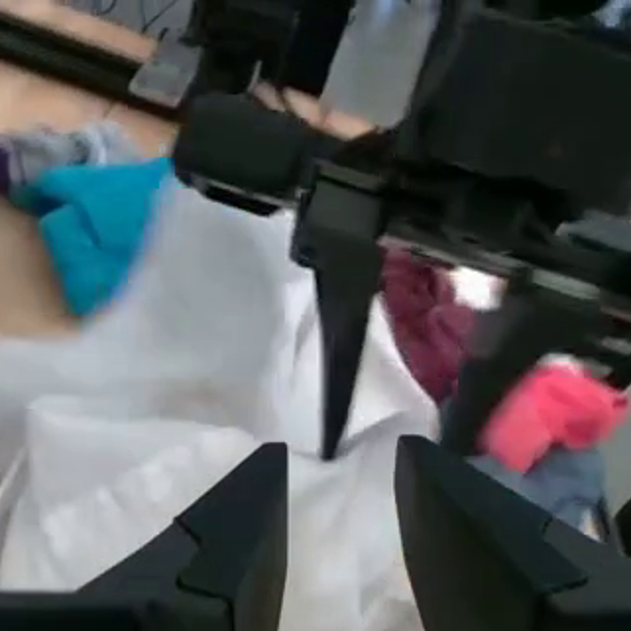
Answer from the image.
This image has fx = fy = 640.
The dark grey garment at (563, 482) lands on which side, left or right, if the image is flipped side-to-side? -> left
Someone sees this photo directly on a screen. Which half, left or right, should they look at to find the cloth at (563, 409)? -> right
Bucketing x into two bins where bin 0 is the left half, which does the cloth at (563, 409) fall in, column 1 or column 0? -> column 1
